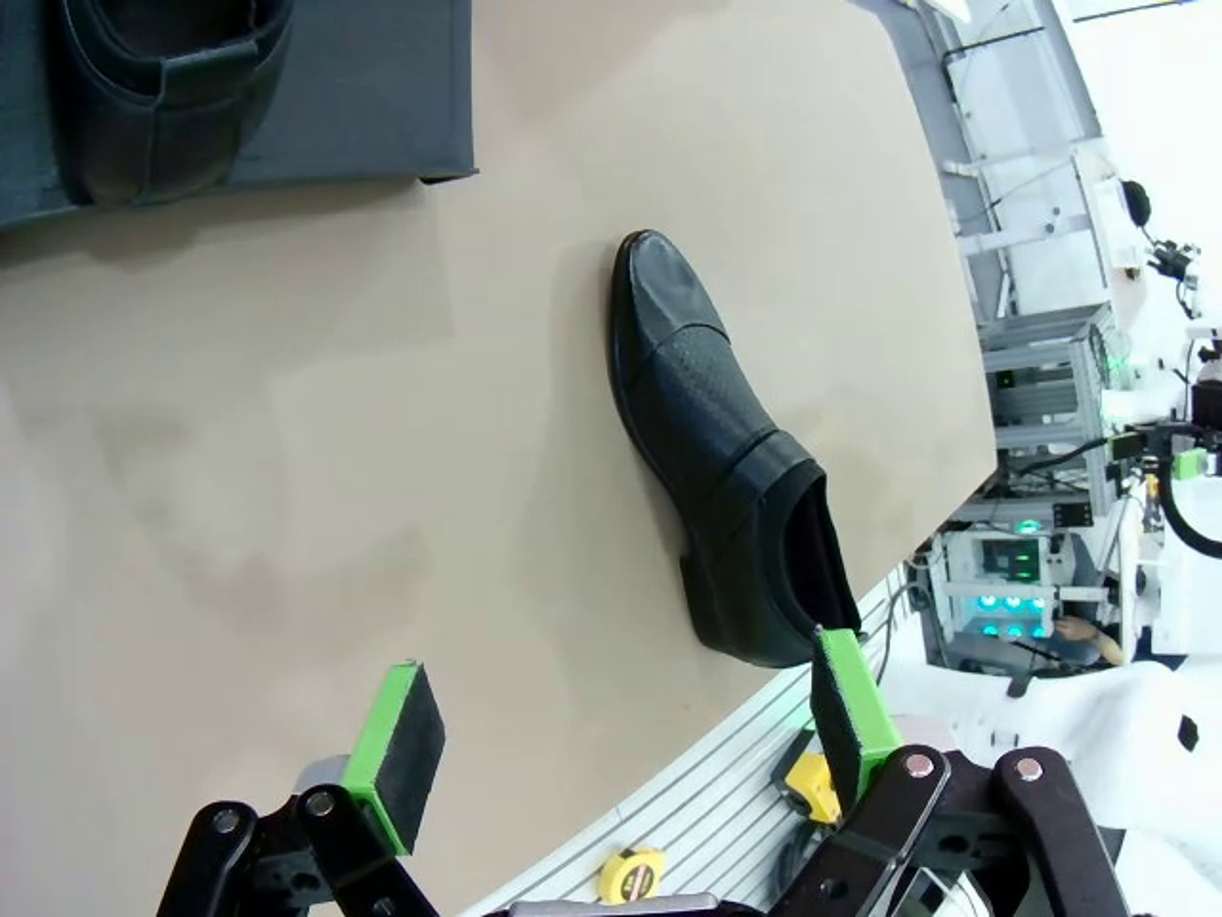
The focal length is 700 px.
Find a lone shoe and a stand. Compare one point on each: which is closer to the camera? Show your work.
Lone shoe: at (737, 478), depth ≈ 36.5 cm
Stand: at (382, 96), depth ≈ 24.2 cm
Comparison: 24.2 < 36.5
Closer to the camera: stand
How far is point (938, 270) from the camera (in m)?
0.705
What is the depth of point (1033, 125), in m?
2.671
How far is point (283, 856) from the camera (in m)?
0.088
